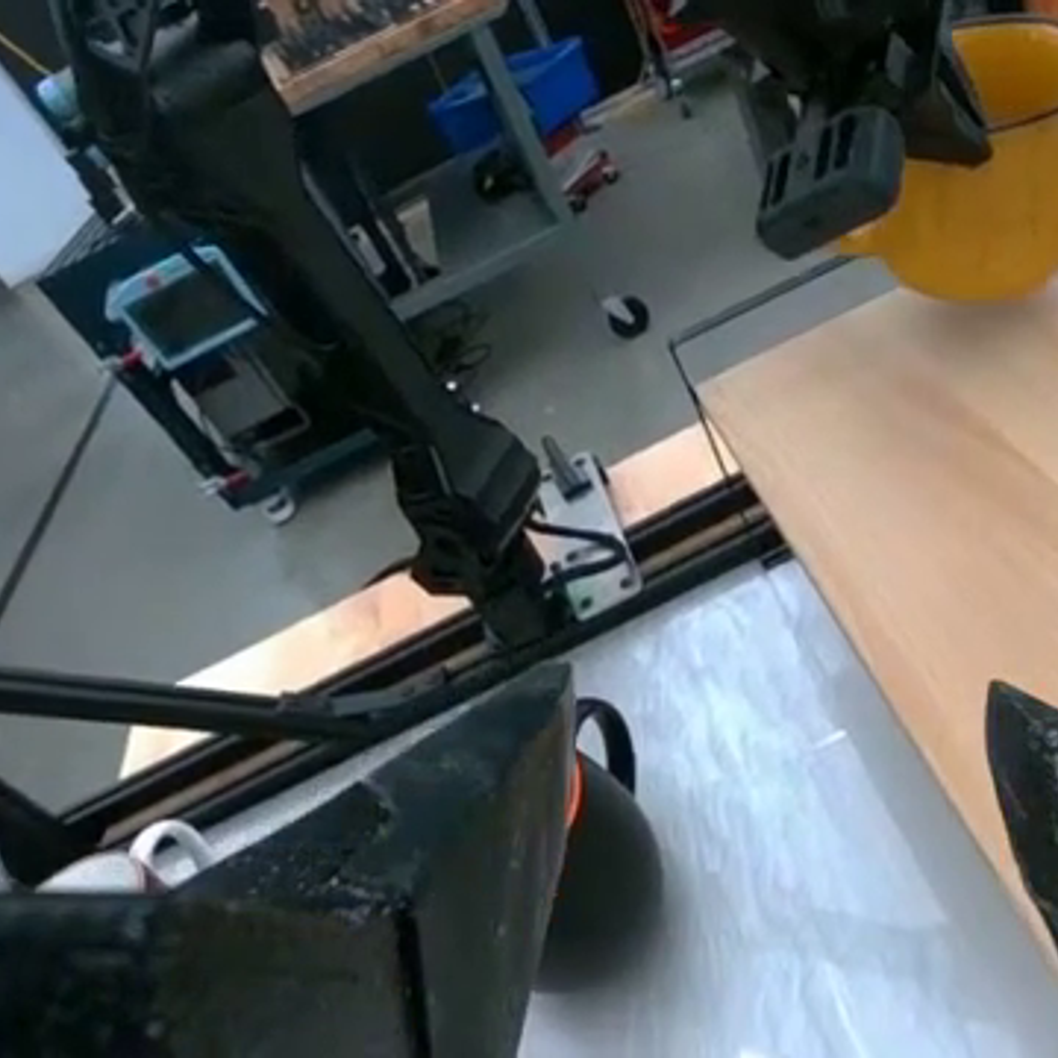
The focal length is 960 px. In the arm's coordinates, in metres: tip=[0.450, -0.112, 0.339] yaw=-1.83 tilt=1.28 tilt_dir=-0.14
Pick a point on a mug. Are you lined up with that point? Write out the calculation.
Mug: at (1012, 163)
Where the gripper would land if lowered straight down: below the image
Error right in the image ≈ 0.109 m
Error up in the image ≈ 0.352 m
Image right, in the arm's axes = (cos(yaw), sin(yaw)) = (cos(-1.83), sin(-1.83)) = (-0.256, -0.967)
Image up, in the arm's axes = (-sin(yaw), cos(yaw)) = (0.967, -0.256)
Move = error right × image right + error up × image up = 0.109 × (-0.256, -0.967) + 0.352 × (0.967, -0.256) = (0.312, -0.196) m
New position = tip + move = (0.450, -0.112) + (0.312, -0.196) = (0.762, -0.308) m
Length of the move = √(0.312² + (-0.196)²) = 0.368 m
Lined up (within 0.02 m)? 0.368 ≥ 0.02, so no
